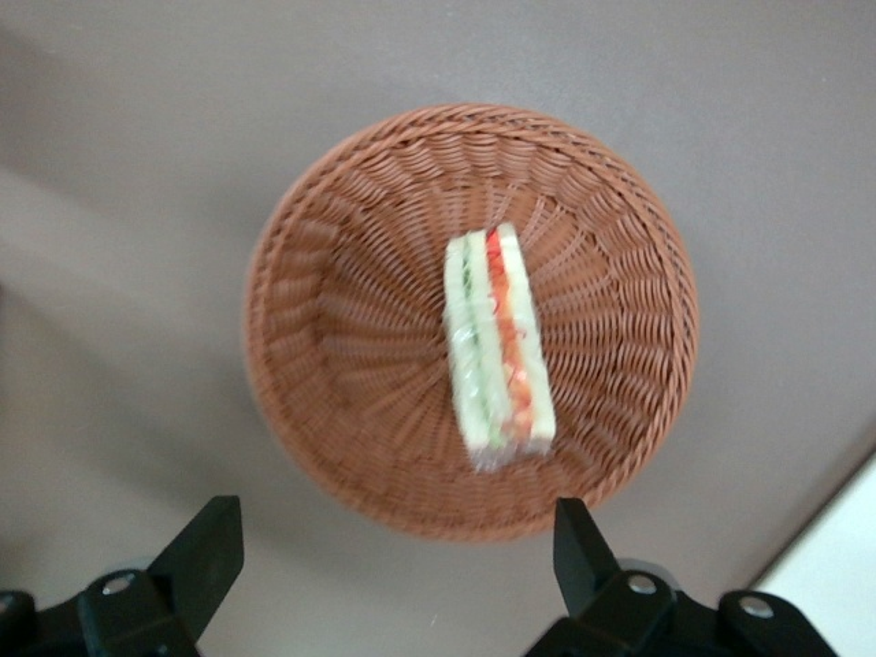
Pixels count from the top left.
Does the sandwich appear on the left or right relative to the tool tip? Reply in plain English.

Measured against the claw, the sandwich lies right.

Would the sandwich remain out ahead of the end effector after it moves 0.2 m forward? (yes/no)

No.

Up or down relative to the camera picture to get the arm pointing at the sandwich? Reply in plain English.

For the fingers to point right at the sandwich, the wrist-cam view says move up.

